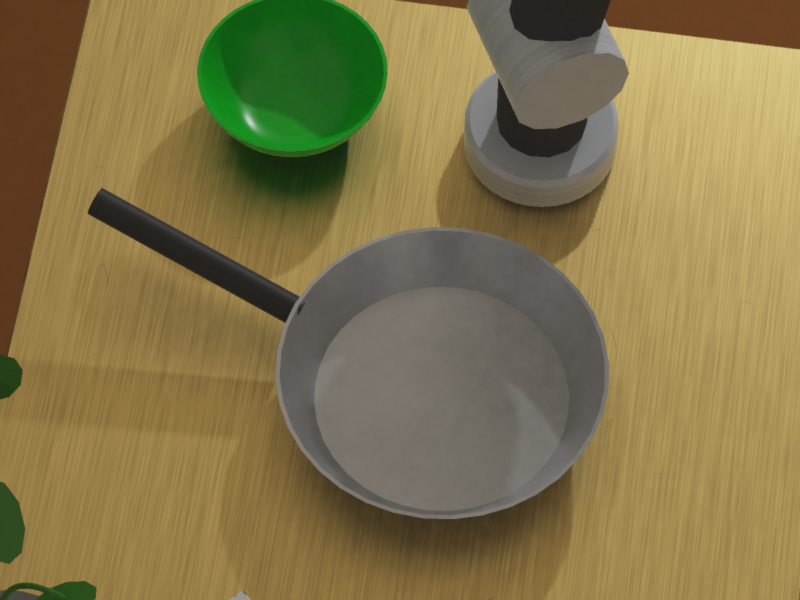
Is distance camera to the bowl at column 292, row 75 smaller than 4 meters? Yes
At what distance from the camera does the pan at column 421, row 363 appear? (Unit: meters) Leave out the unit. 2.52
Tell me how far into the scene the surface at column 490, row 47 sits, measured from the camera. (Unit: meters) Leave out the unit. 2.49
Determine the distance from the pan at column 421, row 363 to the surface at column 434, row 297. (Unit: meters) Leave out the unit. 0.06
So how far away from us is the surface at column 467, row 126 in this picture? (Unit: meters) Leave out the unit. 2.59
